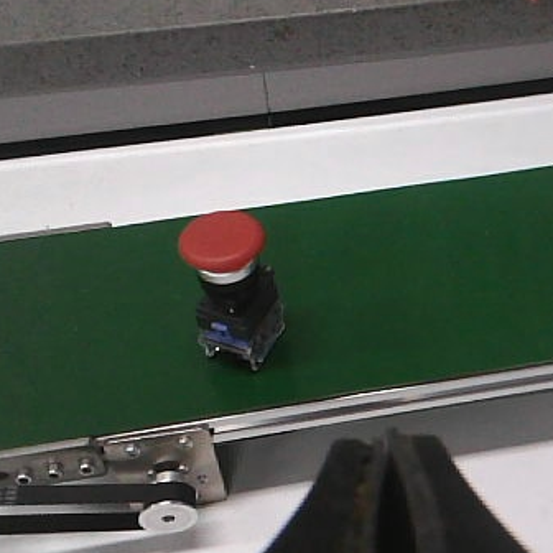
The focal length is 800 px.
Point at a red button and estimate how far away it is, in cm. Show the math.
Pixel: (221, 242)
Opposite edges: (180, 241), (264, 241)
Size in the image = 264 - 180 = 84 px
Actual size ≈ 3.7 cm
Distance = focal length · actual size / size in the image = 800 · 3.7 / 84 = 35.2 cm
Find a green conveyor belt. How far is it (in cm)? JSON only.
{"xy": [430, 283], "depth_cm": 43.8}
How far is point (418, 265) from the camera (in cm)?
44.8
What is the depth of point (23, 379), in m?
0.403
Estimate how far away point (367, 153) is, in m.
0.628
